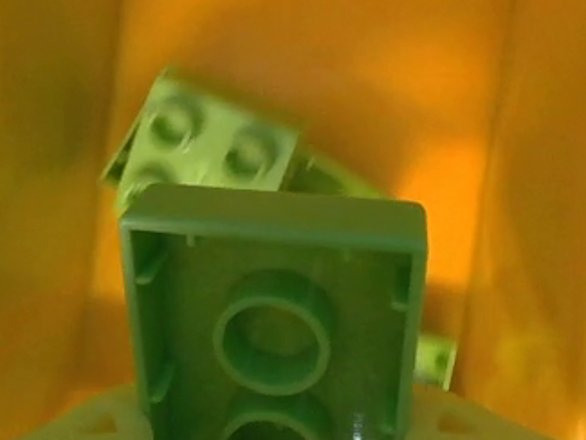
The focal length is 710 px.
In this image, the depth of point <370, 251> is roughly 7 centimetres.
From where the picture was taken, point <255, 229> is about 7 centimetres away.
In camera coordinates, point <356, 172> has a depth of 18 centimetres.
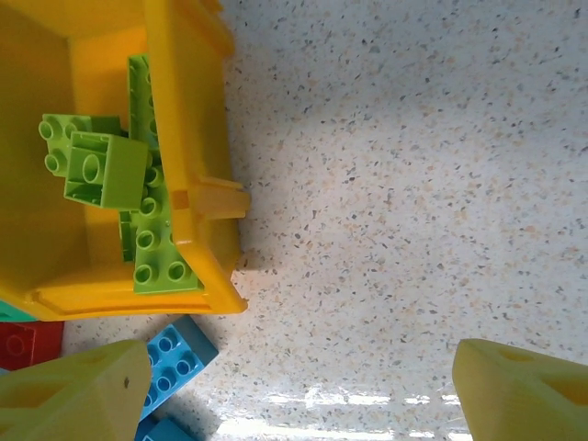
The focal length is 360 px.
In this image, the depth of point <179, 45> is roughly 14 centimetres.
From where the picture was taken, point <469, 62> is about 18 centimetres away.
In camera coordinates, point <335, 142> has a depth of 20 centimetres.
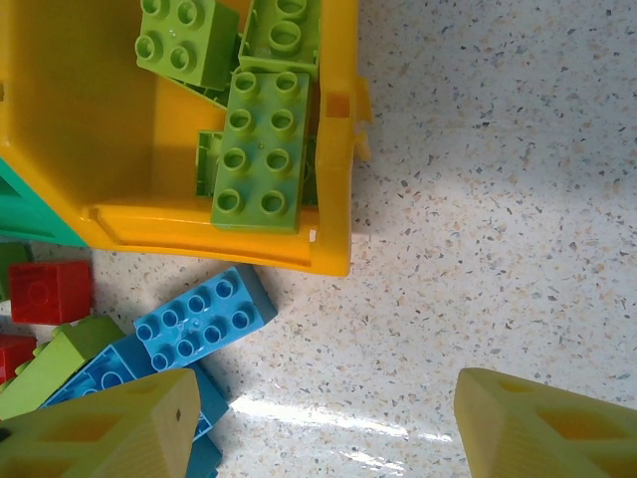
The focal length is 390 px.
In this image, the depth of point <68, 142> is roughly 15 centimetres.
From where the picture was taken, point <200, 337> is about 19 centimetres away.
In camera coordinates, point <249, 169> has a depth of 14 centimetres.
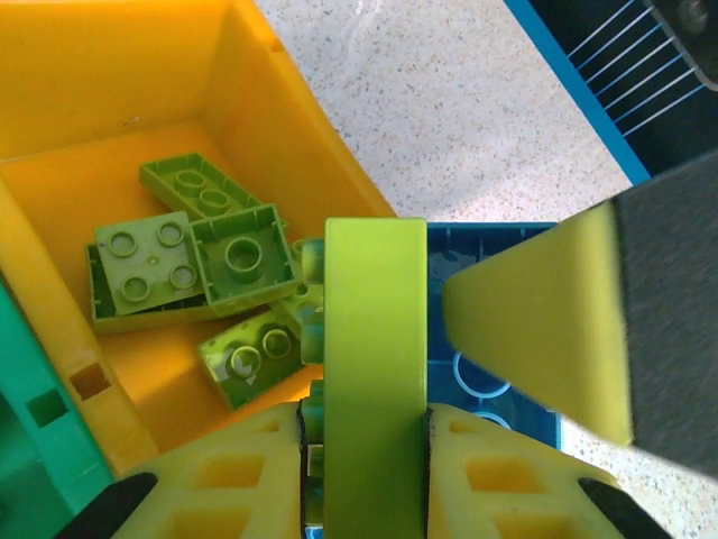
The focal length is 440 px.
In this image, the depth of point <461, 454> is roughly 7 centimetres.
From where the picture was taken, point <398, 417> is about 8 centimetres away.
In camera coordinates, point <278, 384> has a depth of 17 centimetres.
